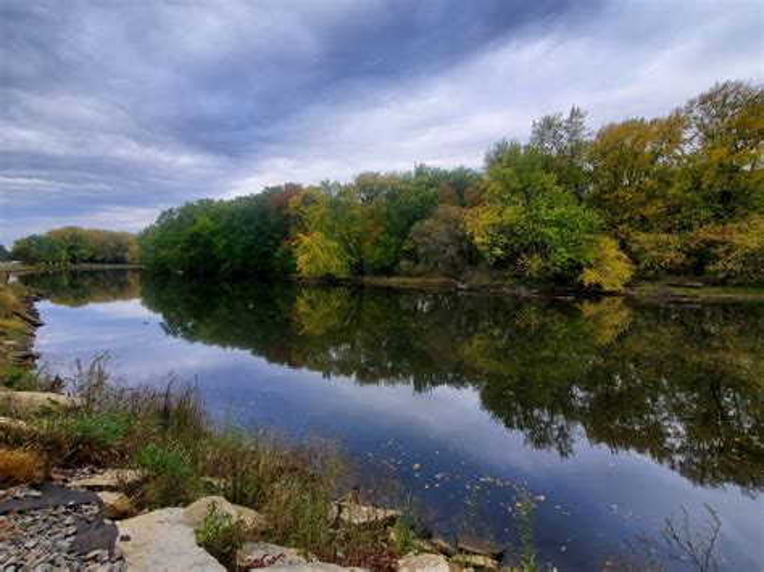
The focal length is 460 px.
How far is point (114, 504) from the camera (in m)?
4.719
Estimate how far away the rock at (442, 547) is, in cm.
626.6
